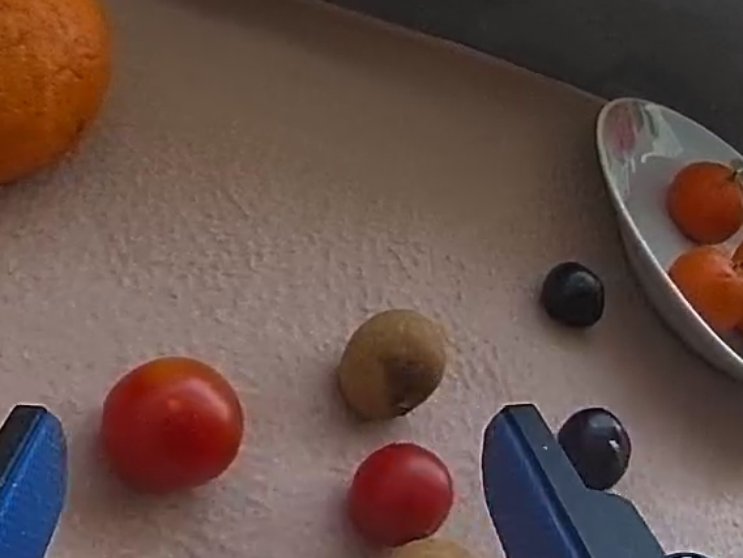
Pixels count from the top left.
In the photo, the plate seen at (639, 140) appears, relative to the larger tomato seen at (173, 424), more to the right.
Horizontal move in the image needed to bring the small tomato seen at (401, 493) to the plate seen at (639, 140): right.
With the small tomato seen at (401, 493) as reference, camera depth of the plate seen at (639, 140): farther.
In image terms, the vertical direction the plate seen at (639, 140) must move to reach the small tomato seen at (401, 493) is down.
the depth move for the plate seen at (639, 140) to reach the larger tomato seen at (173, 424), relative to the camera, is closer
